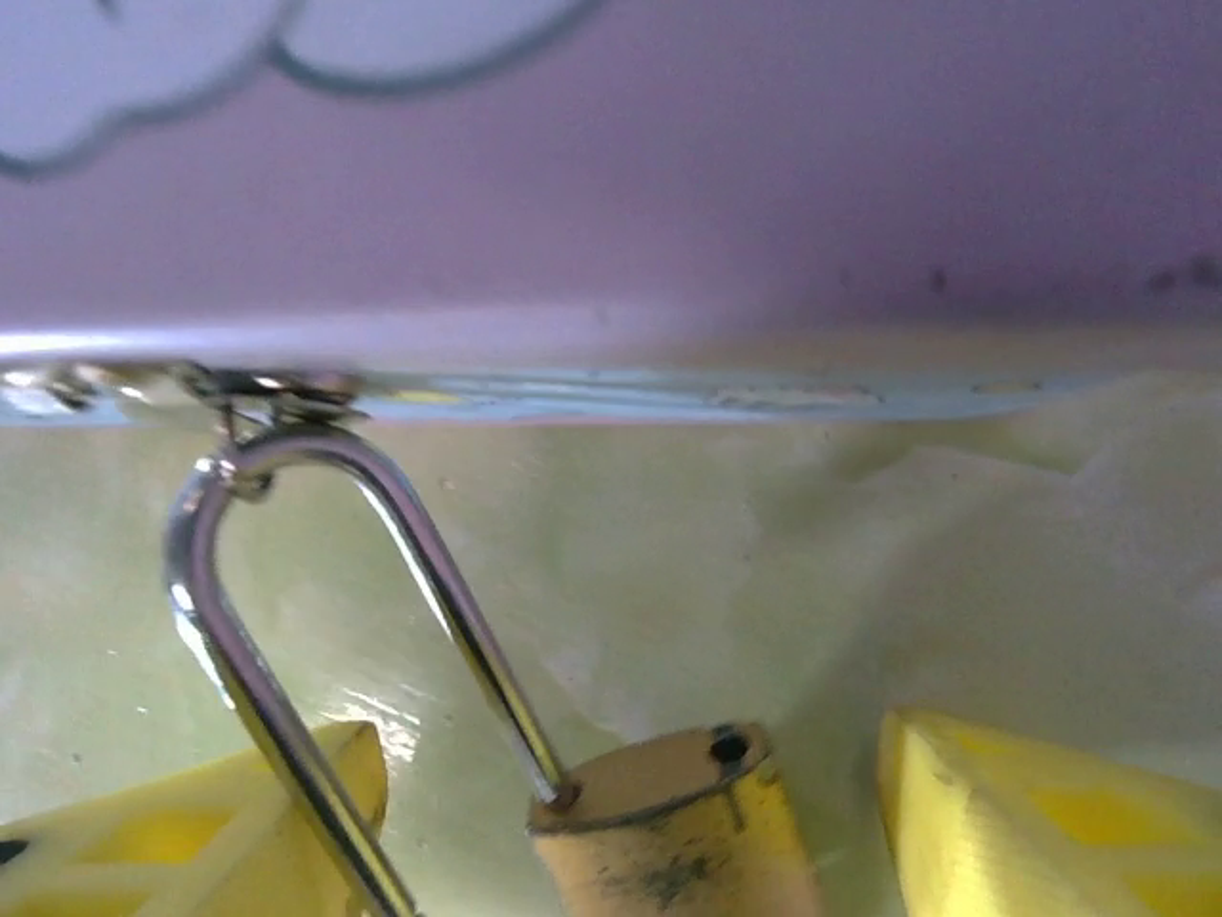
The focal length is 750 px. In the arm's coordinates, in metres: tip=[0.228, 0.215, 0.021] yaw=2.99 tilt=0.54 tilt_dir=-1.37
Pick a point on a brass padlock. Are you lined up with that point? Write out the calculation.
Brass padlock: at (669, 831)
Going straight down, the gripper lands at: (630, 751)
Offset right in the picture ≈ 0.008 m
Offset up in the picture ≈ -0.003 m
Picture right, in the arm's axes = (cos(yaw), sin(yaw)) = (cos(2.99), sin(2.99)) = (-0.989, 0.151)
Picture up, in the arm's axes = (-sin(yaw), cos(yaw)) = (-0.151, -0.989)
Move = offset right * picture right + offset up * picture up = 0.008 * (-0.989, 0.151) + (-0.003) * (-0.151, -0.989) = (-0.007, 0.004) m
Target = tip + move = (0.228, 0.215) + (-0.007, 0.004) = (0.221, 0.219) m
Distance to move = sqrt((-0.007)^2 + 0.004^2) = 0.008 m
Lined up (within 0.02 m)? 0.008 < 0.02, so yes
